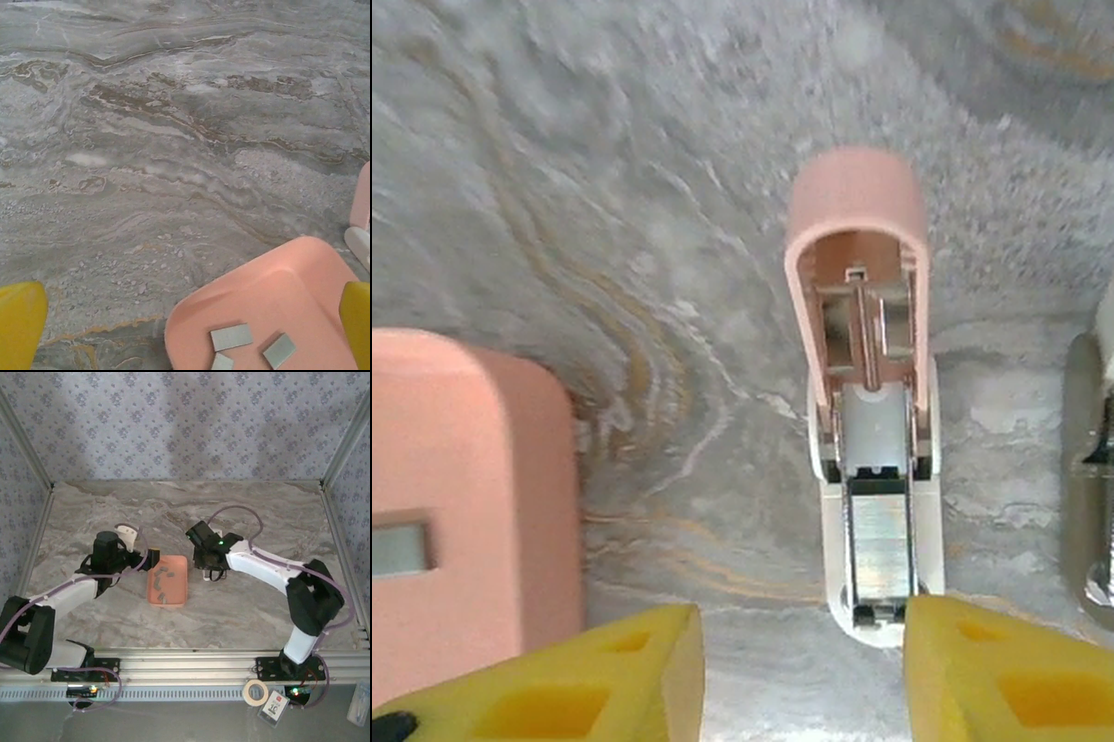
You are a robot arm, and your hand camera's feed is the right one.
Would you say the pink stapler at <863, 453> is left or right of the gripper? right
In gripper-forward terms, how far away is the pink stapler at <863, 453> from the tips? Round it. about 6 centimeters
